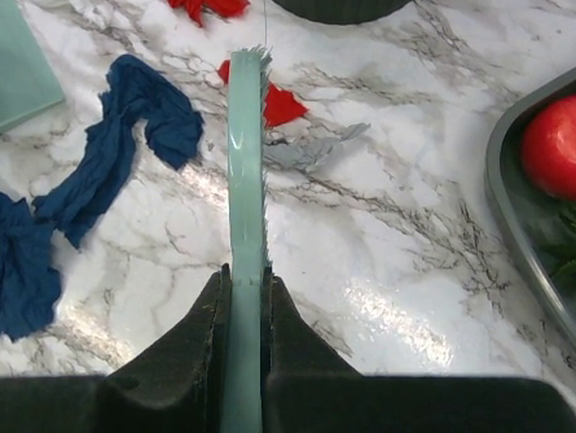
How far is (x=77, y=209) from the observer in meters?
0.405

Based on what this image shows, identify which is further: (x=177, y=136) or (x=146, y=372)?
(x=177, y=136)

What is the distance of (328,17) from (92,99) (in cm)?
22.0

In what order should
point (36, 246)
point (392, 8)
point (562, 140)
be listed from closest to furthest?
point (562, 140)
point (36, 246)
point (392, 8)

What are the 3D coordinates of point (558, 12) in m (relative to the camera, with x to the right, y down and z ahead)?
(0.238, -0.179, 0.451)

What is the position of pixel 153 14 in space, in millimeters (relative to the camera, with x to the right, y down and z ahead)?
(-123, -184, 460)

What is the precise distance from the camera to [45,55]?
1.496 ft

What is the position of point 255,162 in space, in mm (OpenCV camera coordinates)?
(-9, -15, 143)

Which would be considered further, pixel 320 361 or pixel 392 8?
pixel 392 8

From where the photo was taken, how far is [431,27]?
0.451 metres

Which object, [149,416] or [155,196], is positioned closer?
[149,416]

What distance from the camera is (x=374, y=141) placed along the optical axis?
43.3cm

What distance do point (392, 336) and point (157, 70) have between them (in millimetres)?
304

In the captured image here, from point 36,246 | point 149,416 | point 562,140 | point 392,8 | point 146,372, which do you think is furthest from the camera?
point 392,8

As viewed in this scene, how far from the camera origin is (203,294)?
123mm

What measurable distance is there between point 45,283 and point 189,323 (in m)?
0.361

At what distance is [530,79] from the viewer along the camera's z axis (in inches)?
17.34

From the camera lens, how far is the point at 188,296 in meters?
0.414

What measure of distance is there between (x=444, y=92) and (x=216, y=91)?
197mm

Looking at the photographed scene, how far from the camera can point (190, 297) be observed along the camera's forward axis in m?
0.413

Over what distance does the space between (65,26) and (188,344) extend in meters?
0.459

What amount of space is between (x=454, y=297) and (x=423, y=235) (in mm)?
55

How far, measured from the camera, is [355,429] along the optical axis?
0.101 feet
